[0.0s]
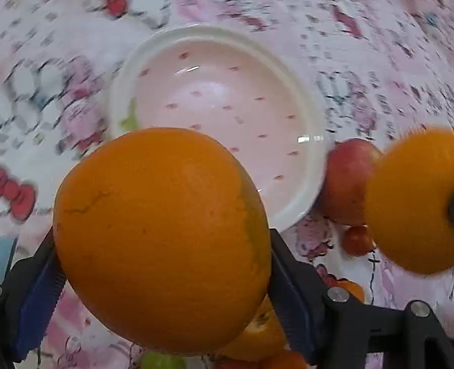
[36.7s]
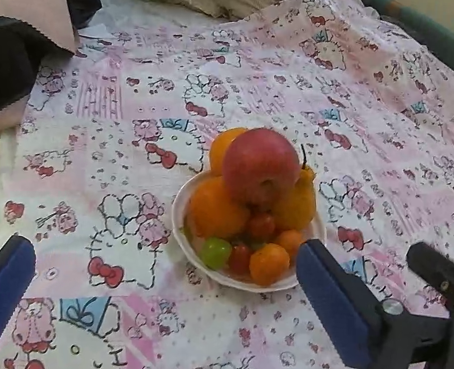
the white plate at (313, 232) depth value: 15.8 inches
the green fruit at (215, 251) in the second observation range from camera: 12.9 inches
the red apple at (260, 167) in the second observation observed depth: 11.7 inches
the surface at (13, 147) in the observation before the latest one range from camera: 7.5 inches
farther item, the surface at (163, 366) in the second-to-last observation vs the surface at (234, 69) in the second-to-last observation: The surface at (234, 69) in the second-to-last observation
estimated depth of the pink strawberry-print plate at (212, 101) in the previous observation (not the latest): 11.0 inches
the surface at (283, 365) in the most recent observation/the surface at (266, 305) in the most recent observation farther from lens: The surface at (266, 305) in the most recent observation
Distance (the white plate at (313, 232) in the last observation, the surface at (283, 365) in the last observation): 7.1 inches
